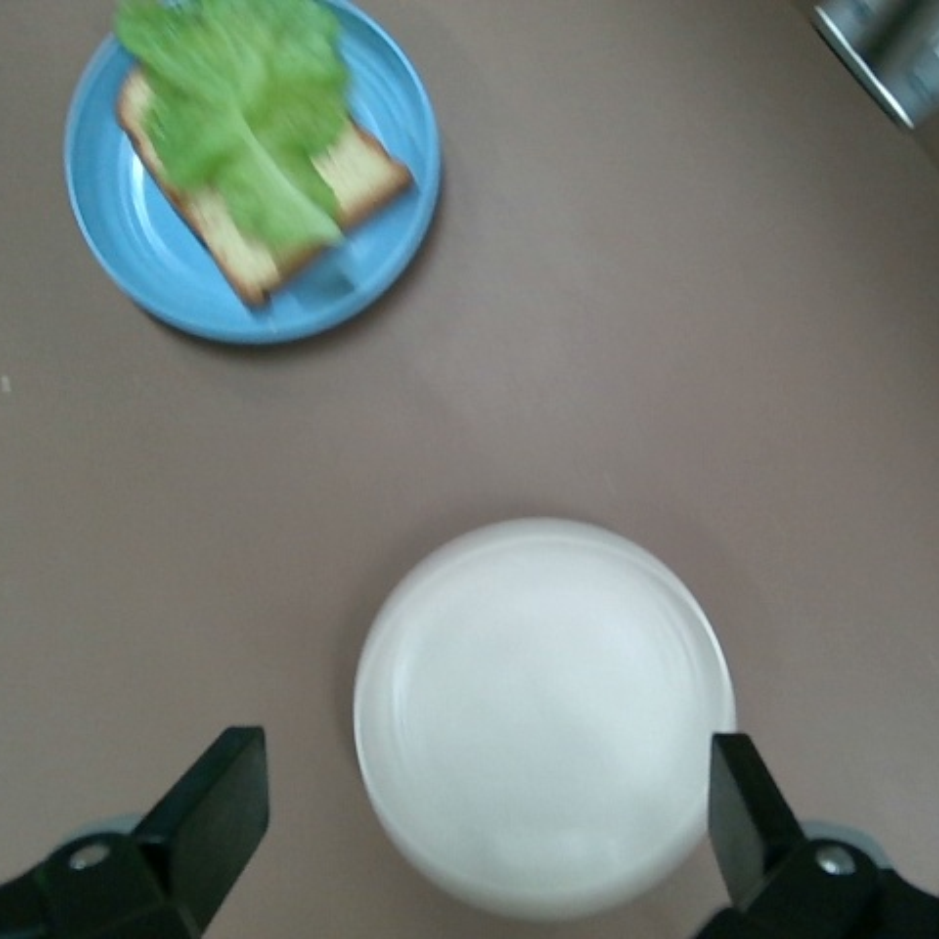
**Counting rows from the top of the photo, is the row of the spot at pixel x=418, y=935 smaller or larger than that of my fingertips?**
larger

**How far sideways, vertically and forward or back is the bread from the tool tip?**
0.087 m to the left / 0.193 m up / 0.268 m forward

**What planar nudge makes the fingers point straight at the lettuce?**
0.140 m to the left / 0.237 m up

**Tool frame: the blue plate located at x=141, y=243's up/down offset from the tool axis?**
0.156 m up

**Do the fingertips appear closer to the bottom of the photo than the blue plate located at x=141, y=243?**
yes

